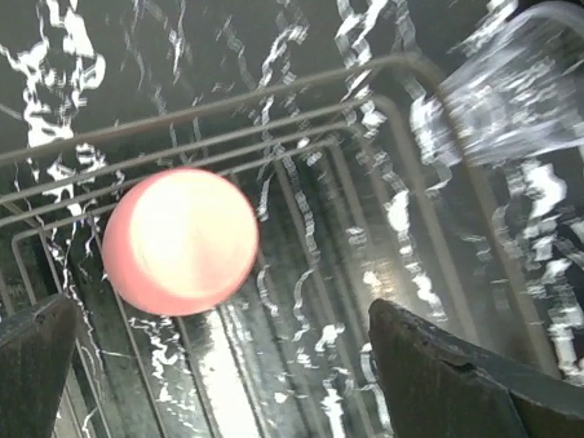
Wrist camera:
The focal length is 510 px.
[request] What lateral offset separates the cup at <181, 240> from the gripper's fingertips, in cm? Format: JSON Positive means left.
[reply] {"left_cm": 1.8}
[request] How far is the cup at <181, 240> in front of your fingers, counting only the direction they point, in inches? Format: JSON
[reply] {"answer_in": 1.9}
